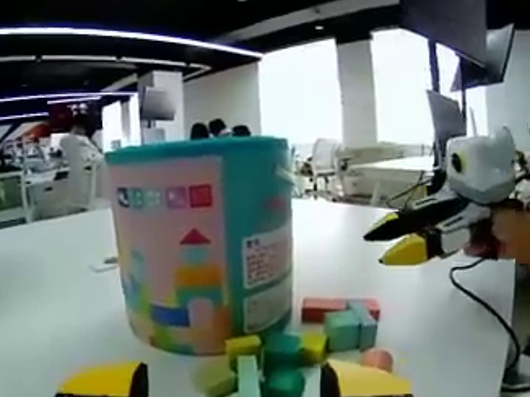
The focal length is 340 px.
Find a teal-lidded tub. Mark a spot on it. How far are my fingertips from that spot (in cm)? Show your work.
Where the fingertips would meet: pixel (218, 349), depth ≈ 12.4 cm
Teal-lidded tub: pixel (200, 207), depth ≈ 28.7 cm
Ahead = object depth - fingertip depth = 28.7 - 12.4 = 16.3 cm
Right of the fingertips ≈ -1.8 cm
Down from the fingertips ≈ -5.9 cm
Distance = √(ahead² + right² + down²) = √(16.3² + (-1.8)² + (-5.9)²) = 17.4 cm
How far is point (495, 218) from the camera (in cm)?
29.0
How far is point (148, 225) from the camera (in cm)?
30.0
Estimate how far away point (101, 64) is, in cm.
563.6
